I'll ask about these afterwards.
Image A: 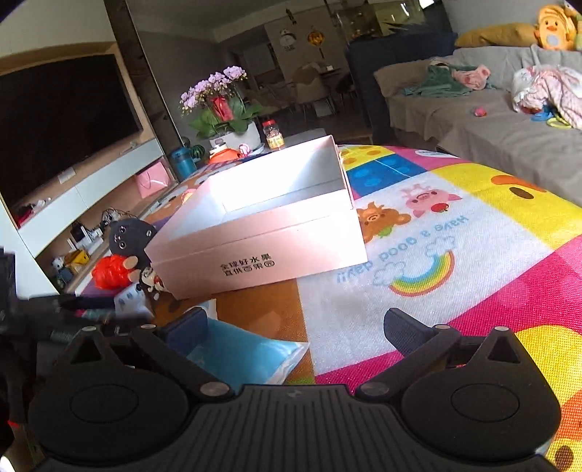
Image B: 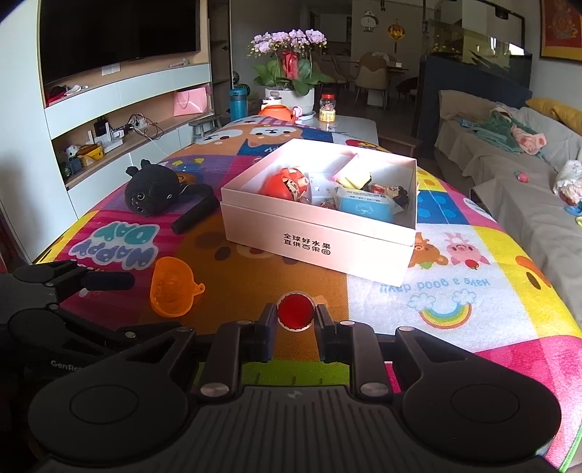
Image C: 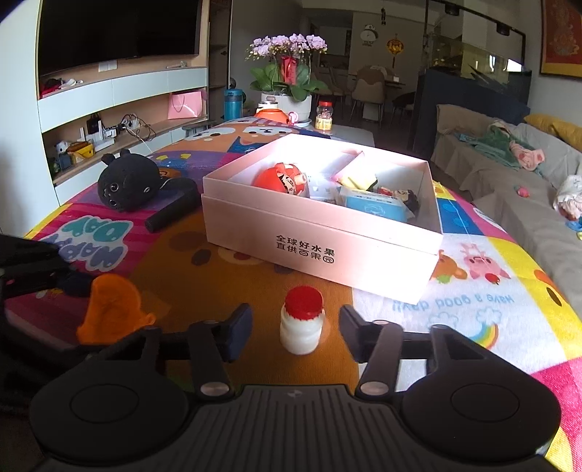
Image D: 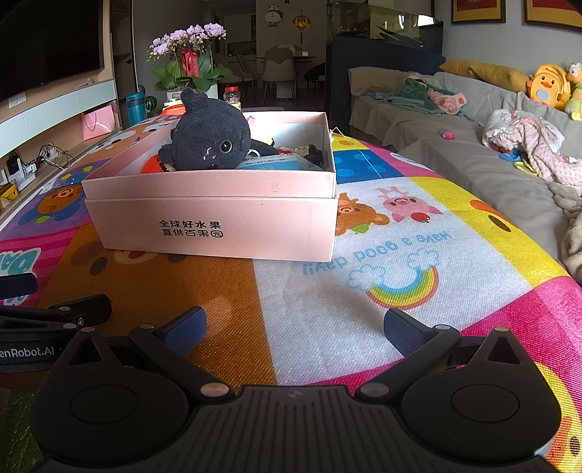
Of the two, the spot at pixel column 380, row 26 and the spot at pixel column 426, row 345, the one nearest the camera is the spot at pixel column 426, row 345.
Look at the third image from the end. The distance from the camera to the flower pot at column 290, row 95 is 113.7cm.
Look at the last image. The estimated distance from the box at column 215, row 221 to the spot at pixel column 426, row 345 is 14.5cm.
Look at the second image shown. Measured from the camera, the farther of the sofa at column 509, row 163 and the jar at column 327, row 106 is the jar.
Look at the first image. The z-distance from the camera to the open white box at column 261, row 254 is 22.4cm.
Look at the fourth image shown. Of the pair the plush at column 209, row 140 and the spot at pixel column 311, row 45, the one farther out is the spot at pixel column 311, row 45.
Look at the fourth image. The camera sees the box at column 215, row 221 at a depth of 17.4cm.
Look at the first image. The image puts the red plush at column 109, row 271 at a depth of 31.6cm.
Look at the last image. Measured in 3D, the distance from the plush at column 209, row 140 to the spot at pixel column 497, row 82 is 158.6cm.
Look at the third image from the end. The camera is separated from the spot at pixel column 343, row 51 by 437.2cm.
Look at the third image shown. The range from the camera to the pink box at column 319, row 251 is 20.7cm.
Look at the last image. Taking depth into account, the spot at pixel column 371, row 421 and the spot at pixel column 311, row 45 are 518.6cm apart.
